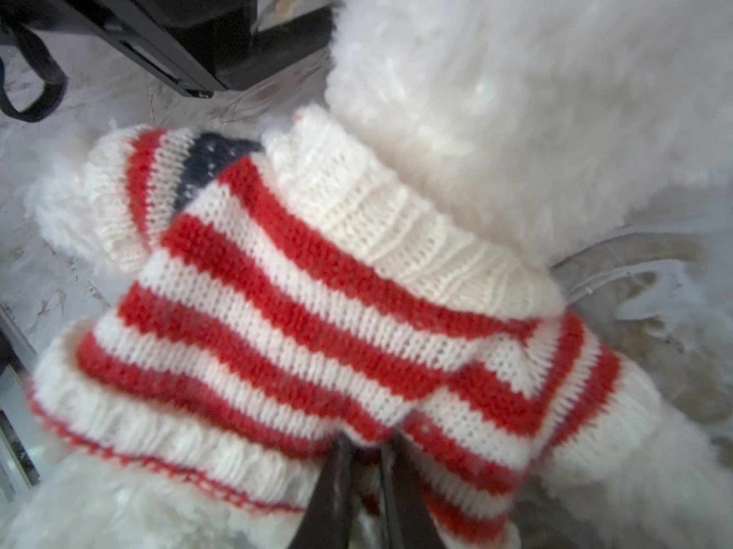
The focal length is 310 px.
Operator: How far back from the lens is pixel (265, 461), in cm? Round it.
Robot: About 8 centimeters.
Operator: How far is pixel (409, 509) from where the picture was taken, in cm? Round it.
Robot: About 7 centimeters.
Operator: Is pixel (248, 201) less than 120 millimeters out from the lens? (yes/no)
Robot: Yes.
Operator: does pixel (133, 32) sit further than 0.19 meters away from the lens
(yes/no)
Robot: No.
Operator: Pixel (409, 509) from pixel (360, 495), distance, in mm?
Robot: About 21 millimeters.
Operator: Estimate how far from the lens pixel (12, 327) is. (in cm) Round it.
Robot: About 25 centimeters.
